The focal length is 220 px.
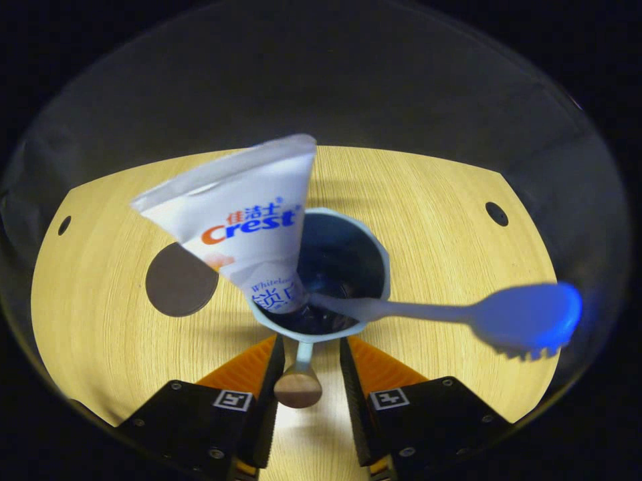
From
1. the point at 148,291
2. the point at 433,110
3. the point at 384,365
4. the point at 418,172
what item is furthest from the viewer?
the point at 418,172

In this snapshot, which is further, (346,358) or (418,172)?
(418,172)

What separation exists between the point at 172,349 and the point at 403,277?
233 mm

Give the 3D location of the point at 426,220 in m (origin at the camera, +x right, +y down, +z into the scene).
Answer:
(0.130, -0.028, 0.239)

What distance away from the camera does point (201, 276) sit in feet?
0.59

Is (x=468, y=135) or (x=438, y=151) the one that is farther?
(x=438, y=151)

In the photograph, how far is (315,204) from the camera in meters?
0.24

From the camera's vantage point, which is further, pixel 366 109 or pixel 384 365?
pixel 366 109

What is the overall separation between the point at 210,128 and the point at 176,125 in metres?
0.06

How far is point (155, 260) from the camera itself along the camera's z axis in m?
0.18

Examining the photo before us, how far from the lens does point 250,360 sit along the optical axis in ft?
0.33

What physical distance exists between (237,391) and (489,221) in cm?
37.8

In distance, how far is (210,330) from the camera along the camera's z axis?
152 millimetres

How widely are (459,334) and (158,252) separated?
13.30 inches

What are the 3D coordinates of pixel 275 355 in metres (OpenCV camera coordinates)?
(-0.027, 0.083, 0.115)

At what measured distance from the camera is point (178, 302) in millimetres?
161

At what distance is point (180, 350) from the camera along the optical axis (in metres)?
0.14

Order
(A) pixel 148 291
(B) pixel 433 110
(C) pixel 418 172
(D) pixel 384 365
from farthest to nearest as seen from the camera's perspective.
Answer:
(C) pixel 418 172, (B) pixel 433 110, (A) pixel 148 291, (D) pixel 384 365

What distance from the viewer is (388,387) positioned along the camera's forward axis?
0.07 meters

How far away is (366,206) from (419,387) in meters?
0.21

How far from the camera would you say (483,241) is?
0.24 metres

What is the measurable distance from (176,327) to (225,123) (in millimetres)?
289

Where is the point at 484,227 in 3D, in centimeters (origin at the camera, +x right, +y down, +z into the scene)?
(24.7, -2.4, 25.2)
